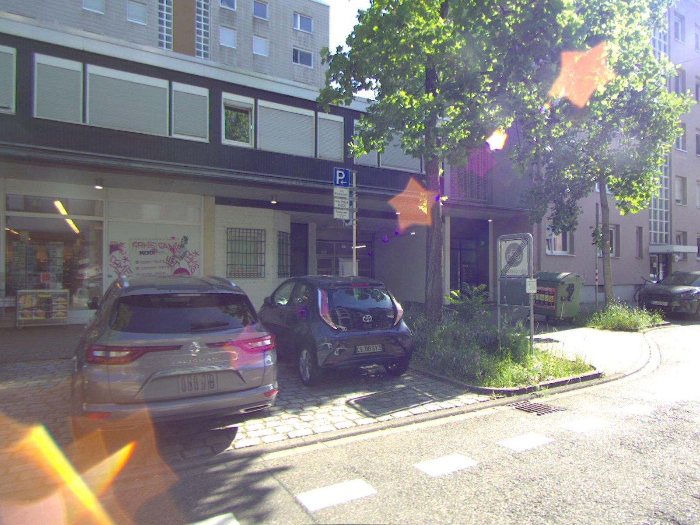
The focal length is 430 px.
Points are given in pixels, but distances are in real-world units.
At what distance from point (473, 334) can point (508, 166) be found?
3551mm

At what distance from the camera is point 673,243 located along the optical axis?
66.5 ft

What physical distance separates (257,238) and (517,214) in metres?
10.4

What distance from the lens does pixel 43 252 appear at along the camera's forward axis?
11.0 meters

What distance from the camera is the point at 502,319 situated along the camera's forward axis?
501 inches

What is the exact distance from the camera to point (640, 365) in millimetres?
7310

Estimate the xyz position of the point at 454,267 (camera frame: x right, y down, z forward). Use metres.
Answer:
(4.45, 0.18, 18.35)

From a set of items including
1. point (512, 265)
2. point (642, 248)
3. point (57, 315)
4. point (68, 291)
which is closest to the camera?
point (512, 265)

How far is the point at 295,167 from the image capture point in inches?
560

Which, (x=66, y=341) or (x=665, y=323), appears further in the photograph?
(x=665, y=323)

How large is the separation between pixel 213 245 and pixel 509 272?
8905 millimetres

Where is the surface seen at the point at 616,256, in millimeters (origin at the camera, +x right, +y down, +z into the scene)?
(12263, -287, 19753)

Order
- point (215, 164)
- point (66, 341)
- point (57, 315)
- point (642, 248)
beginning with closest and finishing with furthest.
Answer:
point (66, 341) < point (57, 315) < point (215, 164) < point (642, 248)

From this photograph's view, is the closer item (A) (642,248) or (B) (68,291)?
(B) (68,291)

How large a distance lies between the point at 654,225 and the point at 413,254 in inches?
516

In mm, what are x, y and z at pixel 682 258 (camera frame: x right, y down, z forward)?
(17686, -220, 22860)

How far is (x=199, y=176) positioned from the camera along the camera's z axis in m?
10.7

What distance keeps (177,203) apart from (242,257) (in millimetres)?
2421

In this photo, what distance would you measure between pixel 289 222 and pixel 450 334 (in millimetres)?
10595

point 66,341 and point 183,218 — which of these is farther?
point 183,218

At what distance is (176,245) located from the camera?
12.4 meters

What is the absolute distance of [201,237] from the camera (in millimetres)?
12724

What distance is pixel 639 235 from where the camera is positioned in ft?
68.2
